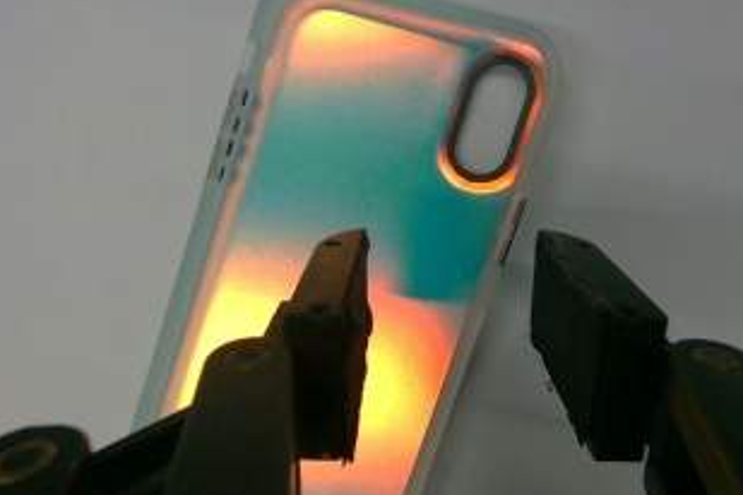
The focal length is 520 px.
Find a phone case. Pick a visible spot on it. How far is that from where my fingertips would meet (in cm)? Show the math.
Where the fingertips would meet: pixel (449, 269), depth ≈ 11.2 cm
Phone case: pixel (369, 56), depth ≈ 12.7 cm
Forward = object depth − fingertip depth = 12.7 − 11.2 = 1.5 cm
Right of the fingertips ≈ -1.8 cm
Down from the fingertips ≈ -5.1 cm
Total distance = √(forward² + right² + down²) = √(1.5² + (-1.8)² + (-5.1)²) = 5.6 cm
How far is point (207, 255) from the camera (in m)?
0.14
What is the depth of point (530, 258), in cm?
12.3
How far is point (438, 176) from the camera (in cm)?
12.6
